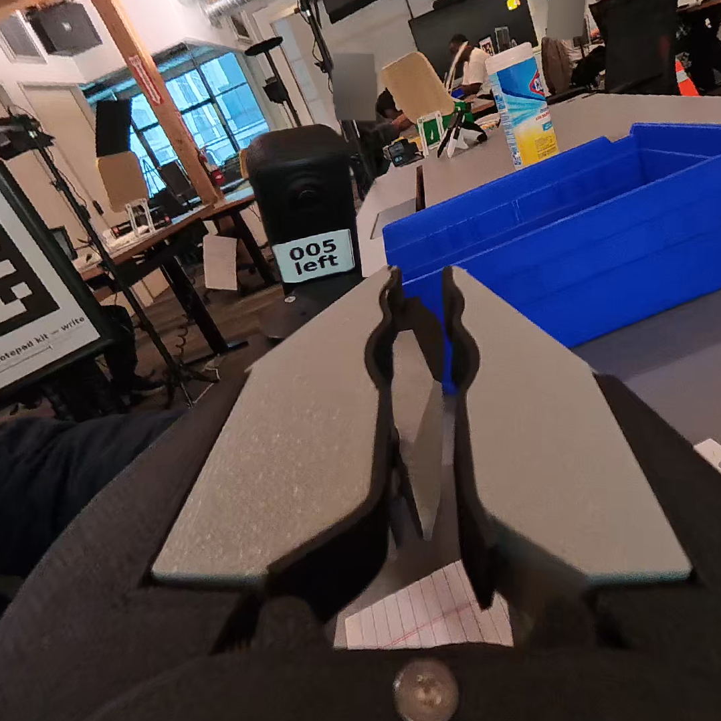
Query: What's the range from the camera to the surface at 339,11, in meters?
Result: 1.594 meters.
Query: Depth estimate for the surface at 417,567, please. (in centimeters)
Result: 28.5 centimeters.
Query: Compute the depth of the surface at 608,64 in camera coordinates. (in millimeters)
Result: 2261 millimeters.
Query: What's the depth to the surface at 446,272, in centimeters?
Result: 13.0 centimeters.
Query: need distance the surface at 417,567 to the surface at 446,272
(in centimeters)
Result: 20.1 centimeters.
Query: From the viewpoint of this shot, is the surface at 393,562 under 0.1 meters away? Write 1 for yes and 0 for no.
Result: 0
